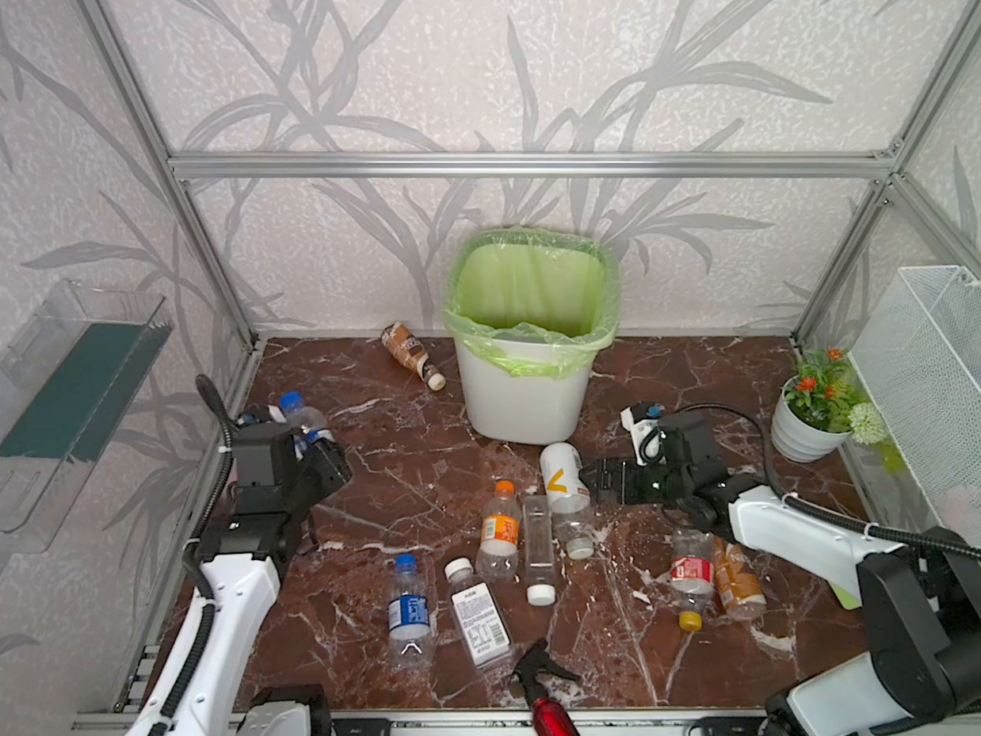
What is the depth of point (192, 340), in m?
1.09
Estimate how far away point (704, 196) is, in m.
1.05
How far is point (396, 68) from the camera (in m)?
0.87
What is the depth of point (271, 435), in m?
0.62
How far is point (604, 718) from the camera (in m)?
0.79
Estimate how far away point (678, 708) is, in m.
0.79
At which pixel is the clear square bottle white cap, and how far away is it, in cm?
(539, 557), 86.2 cm
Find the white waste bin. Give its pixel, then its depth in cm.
(502, 403), 97.5 cm
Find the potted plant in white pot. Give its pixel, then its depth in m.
(823, 405), 0.941 m
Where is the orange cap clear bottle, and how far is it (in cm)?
(498, 561), 85.8 cm
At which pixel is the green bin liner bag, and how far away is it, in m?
(539, 303), 1.063 m
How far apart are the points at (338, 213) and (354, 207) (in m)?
0.04
